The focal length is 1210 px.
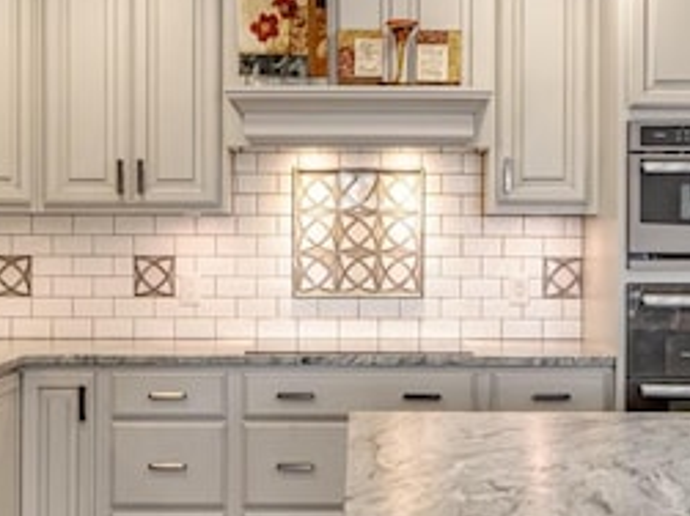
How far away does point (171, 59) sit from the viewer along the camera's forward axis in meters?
4.29

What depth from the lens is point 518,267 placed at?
4592 mm

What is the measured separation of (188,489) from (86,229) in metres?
1.14

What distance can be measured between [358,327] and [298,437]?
668mm

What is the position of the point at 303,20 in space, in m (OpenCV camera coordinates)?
(-0.14, -0.83, 4.20)

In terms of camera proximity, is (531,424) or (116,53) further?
(116,53)

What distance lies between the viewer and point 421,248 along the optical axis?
4588 millimetres

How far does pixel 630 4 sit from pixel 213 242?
176cm

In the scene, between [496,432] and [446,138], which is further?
[446,138]

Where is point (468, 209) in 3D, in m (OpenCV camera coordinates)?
(0.47, -0.18, 4.59)

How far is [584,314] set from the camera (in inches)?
178

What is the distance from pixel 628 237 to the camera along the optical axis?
3993 mm

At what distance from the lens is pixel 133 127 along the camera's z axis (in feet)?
14.1

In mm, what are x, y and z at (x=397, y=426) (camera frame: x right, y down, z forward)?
(107, 347, 2479)

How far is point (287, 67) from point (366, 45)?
0.29 meters

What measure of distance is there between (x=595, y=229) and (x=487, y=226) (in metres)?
0.43

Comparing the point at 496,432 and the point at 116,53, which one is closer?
the point at 496,432

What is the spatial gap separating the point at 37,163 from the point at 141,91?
0.45m

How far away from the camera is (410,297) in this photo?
4.60 m

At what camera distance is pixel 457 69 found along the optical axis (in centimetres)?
419

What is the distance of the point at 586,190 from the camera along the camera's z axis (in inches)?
168
